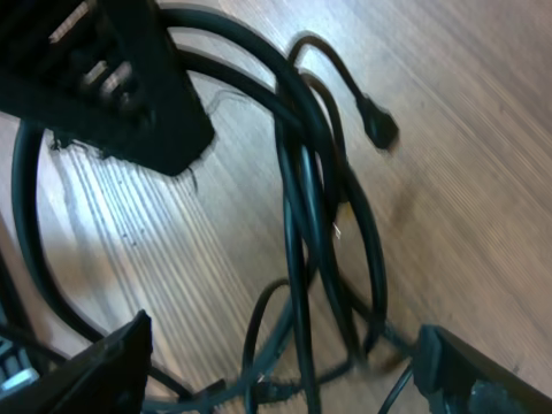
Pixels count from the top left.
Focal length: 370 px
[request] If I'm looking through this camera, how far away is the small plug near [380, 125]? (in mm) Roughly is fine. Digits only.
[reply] 327
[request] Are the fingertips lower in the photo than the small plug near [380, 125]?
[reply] Yes
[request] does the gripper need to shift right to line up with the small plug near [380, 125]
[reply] Yes
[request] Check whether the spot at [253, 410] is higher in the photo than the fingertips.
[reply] No
